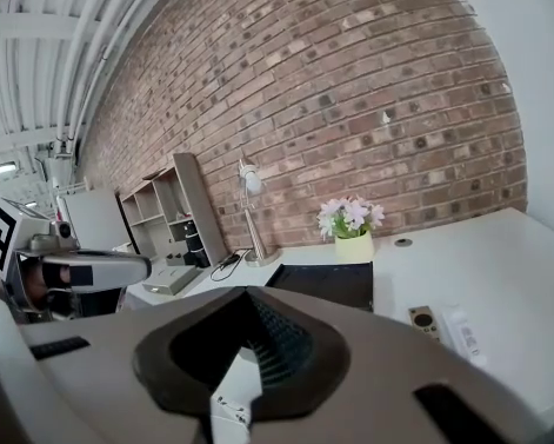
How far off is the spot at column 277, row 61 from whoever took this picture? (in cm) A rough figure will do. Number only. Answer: 53
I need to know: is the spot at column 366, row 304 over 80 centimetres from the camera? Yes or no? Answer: No
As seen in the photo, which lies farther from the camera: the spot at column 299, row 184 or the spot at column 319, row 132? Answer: spot at column 299, row 184
